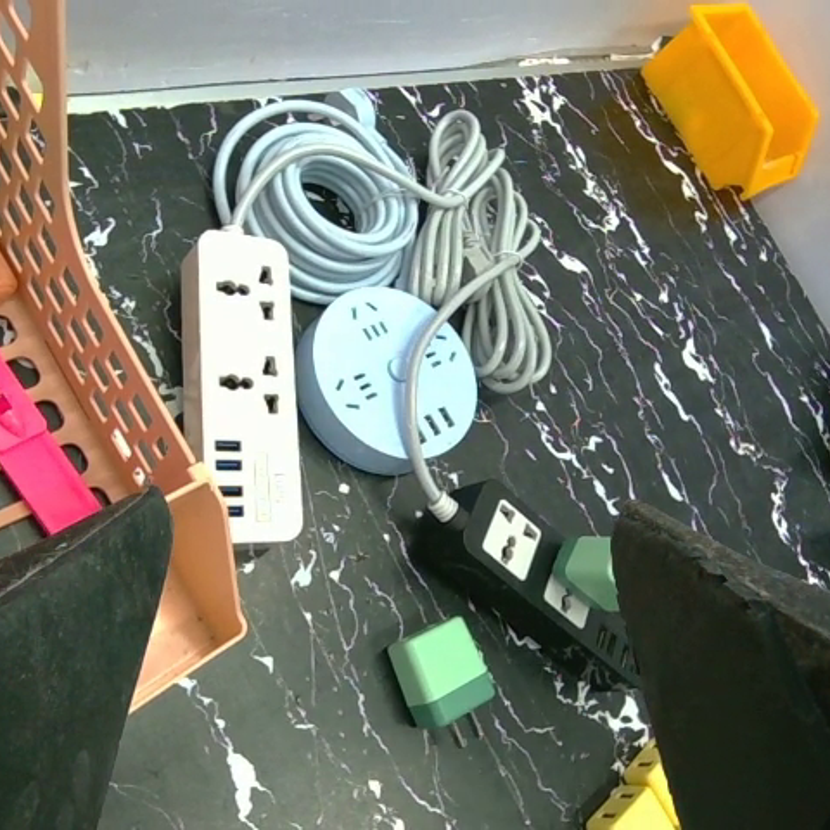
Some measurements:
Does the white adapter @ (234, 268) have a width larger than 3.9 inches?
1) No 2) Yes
1

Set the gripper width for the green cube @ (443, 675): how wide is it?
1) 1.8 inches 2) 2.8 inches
1

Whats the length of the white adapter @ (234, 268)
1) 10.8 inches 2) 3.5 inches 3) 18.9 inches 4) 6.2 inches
4

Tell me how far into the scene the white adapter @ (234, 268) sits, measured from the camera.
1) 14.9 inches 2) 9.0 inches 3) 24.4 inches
1

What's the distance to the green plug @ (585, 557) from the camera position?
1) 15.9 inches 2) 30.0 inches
1

